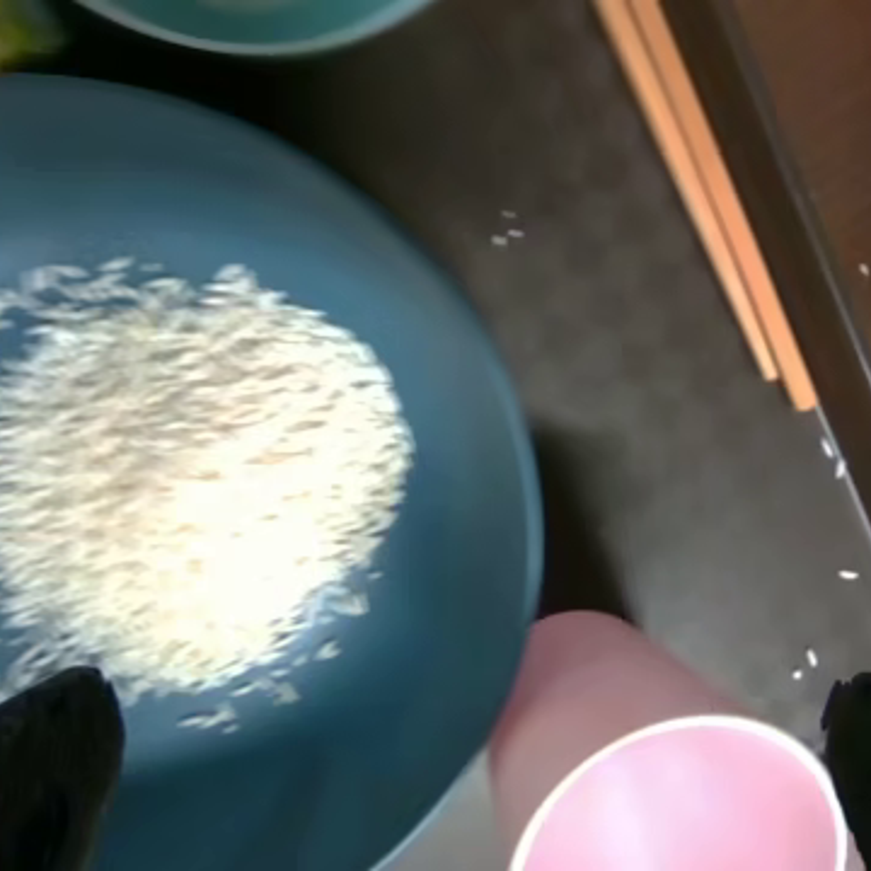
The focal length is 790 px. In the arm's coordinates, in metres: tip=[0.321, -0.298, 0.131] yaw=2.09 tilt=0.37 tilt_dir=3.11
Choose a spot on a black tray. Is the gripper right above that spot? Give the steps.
Black tray: at (470, 117)
Going straight down, the gripper lands at: (376, 493)
Gap right in the image ≈ 0.026 m
Gap up in the image ≈ 0.102 m
Image right, in the arm's axes = (cos(yaw), sin(yaw)) = (cos(2.09), sin(2.09)) = (-0.496, 0.868)
Image up, in the arm's axes = (-sin(yaw), cos(yaw)) = (-0.868, -0.496)
Move = gap right · image right + gap up · image up = 0.026 · (-0.496, 0.868) + 0.102 · (-0.868, -0.496) = (-0.101, -0.028) m
New position = tip + move = (0.321, -0.298) + (-0.101, -0.028) = (0.220, -0.326) m
Length of the move = √((-0.101)² + (-0.028)²) = 0.105 m
Lined up (within 0.02 m)? 0.105 ≥ 0.02, so no
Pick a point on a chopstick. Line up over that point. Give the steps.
Chopstick: at (722, 218)
Going straight down, the gripper lands at: (376, 493)
Gap right in the image ≈ 0.100 m
Gap up in the image ≈ 0.078 m
Image right, in the arm's axes = (cos(yaw), sin(yaw)) = (cos(2.09), sin(2.09)) = (-0.496, 0.868)
Image up, in the arm's axes = (-sin(yaw), cos(yaw)) = (-0.868, -0.496)
Move = gap right · image right + gap up · image up = 0.100 · (-0.496, 0.868) + 0.078 · (-0.868, -0.496) = (-0.117, 0.048) m
New position = tip + move = (0.321, -0.298) + (-0.117, 0.048) = (0.204, -0.250) m
Length of the move = √((-0.117)² + 0.048²) = 0.126 m
Already lined up (within 0.02 m)? 0.126 ≥ 0.02, so no
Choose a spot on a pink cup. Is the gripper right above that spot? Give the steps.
Pink cup: at (647, 782)
Going straight down, the gripper lands at: (376, 493)
Gap right in the image ≈ 0.071 m
Gap up in the image ≈ -0.077 m
Image right, in the arm's axes = (cos(yaw), sin(yaw)) = (cos(2.09), sin(2.09)) = (-0.496, 0.868)
Image up, in the arm's axes = (-sin(yaw), cos(yaw)) = (-0.868, -0.496)
Move = gap right · image right + gap up · image up = 0.071 · (-0.496, 0.868) + (-0.077) · (-0.868, -0.496) = (0.032, 0.100) m
New position = tip + move = (0.321, -0.298) + (0.032, 0.100) = (0.353, -0.198) m
Length of the move = √(0.032² + 0.100²) = 0.105 m
Lined up (within 0.02 m)? 0.105 ≥ 0.02, so no
